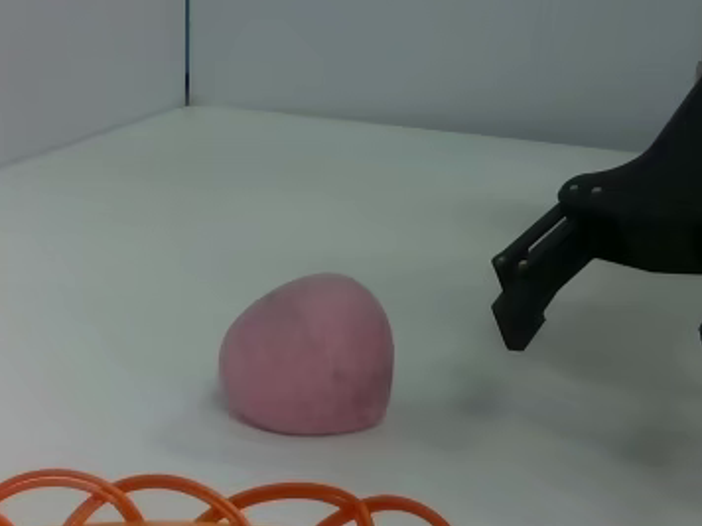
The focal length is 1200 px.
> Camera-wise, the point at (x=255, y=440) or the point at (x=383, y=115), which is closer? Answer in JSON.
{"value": "point at (x=255, y=440)"}
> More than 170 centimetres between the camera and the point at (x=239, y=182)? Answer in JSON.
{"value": false}
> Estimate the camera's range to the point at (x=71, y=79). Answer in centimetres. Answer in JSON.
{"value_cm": 77}
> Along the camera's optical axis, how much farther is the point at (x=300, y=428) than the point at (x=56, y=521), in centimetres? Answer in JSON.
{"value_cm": 6}
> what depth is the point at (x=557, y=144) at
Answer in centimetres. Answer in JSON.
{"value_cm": 85}
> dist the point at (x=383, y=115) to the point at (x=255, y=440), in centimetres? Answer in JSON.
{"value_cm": 51}
